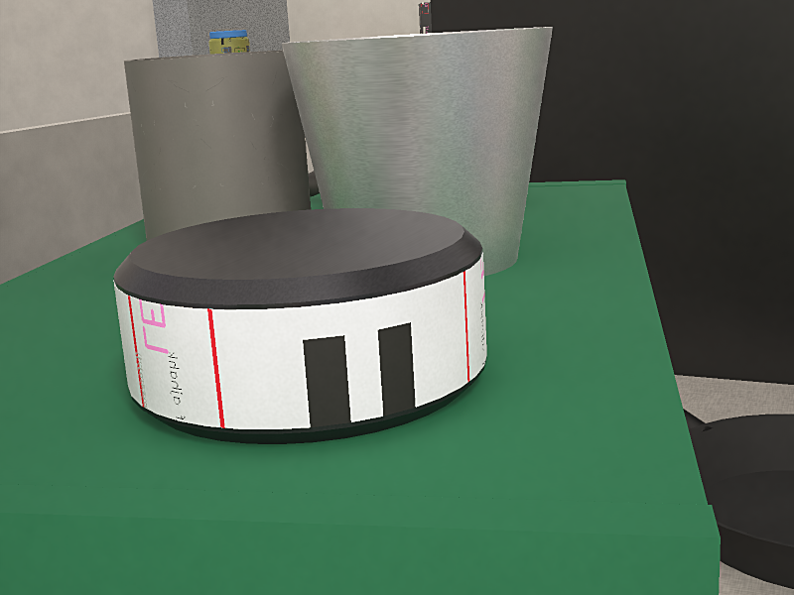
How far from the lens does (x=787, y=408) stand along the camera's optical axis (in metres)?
0.992

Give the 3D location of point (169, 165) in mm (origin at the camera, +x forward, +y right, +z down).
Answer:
(365, -84, -49)

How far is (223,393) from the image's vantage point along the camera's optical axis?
0.651ft

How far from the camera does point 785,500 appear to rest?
0.799 meters

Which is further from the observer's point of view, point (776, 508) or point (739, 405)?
point (739, 405)

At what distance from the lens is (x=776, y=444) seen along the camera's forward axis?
0.856 metres

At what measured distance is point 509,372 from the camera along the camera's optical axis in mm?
237

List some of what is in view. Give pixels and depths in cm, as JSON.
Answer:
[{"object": "mug", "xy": [216, 139], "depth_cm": 35.9}, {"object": "cup", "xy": [427, 125], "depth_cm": 30.2}]

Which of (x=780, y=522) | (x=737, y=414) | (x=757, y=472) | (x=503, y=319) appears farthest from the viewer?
(x=737, y=414)

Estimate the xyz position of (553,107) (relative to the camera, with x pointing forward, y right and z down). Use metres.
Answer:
(1.078, 0.170, -0.207)

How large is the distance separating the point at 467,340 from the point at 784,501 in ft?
2.198

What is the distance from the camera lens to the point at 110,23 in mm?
3712

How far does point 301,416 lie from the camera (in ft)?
0.648

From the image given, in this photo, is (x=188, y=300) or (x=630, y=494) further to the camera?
(x=188, y=300)

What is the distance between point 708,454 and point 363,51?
2.116ft

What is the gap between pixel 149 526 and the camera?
6.88 inches

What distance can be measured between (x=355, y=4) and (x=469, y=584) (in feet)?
12.268

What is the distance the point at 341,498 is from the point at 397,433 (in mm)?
31
